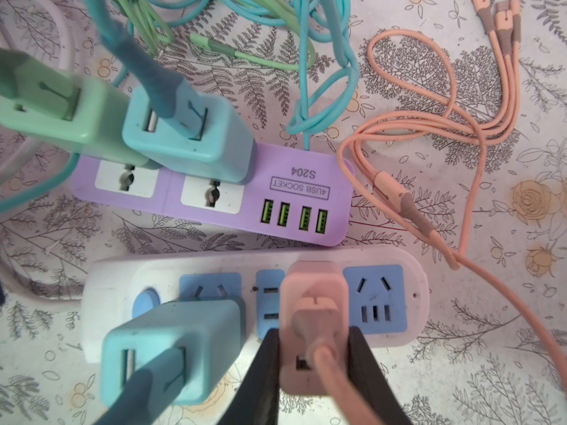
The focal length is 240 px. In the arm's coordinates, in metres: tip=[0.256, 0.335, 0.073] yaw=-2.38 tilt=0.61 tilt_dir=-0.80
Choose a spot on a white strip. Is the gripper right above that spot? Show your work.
White strip: at (118, 271)
Where the gripper would land: (312, 342)
Gap right in the picture ~ -0.107 m
Gap up in the picture ~ 0.022 m
Picture right, in the arm's axes = (cos(yaw), sin(yaw)) = (cos(-2.38), sin(-2.38)) = (-0.724, -0.690)
Picture up, in the arm's axes = (-sin(yaw), cos(yaw)) = (0.690, -0.724)
Move = gap right * picture right + gap up * picture up = -0.107 * (-0.724, -0.690) + 0.022 * (0.690, -0.724) = (0.093, 0.058) m
Goal = tip + move = (0.256, 0.335) + (0.093, 0.058) = (0.349, 0.393) m
Length of the move = sqrt(0.093**2 + 0.058**2) = 0.110 m
Lined up (within 0.02 m)? 0.110 >= 0.02, so no
